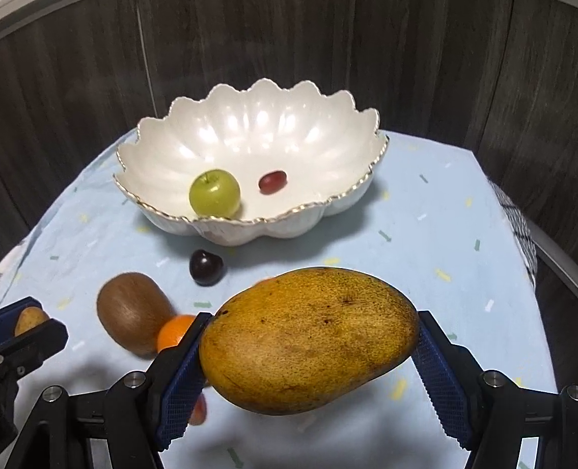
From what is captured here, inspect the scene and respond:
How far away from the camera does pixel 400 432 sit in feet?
0.523

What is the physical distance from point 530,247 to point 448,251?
0.109 meters

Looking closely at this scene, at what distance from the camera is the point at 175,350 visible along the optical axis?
0.090m

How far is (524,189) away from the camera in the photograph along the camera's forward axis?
0.346 m

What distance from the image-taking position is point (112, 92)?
48.4cm

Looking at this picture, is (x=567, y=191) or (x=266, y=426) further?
(x=567, y=191)

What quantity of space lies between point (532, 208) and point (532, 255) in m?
0.136

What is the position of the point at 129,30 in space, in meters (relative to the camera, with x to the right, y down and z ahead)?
(-0.293, -0.359, 0.420)

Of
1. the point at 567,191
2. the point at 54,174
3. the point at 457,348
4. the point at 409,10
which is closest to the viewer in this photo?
the point at 457,348

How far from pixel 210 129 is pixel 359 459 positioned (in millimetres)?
396

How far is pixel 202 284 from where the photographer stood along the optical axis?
25.4cm

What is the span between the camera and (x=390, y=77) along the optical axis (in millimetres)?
535

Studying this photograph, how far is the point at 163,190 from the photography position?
320mm

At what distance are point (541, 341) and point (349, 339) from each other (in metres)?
0.211

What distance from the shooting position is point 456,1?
0.320 meters

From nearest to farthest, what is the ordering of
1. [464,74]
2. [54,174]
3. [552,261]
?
[552,261] → [464,74] → [54,174]

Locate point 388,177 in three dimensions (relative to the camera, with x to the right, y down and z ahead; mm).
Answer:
(116, -66, 348)

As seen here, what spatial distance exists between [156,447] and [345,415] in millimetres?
147

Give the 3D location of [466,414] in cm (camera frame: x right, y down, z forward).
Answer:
(4.3, 4.5, 5.9)

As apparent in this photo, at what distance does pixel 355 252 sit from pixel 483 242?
5.15 inches

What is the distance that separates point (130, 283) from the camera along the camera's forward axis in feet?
0.651

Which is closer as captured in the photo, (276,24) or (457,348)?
(457,348)

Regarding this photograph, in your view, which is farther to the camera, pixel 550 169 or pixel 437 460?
pixel 550 169
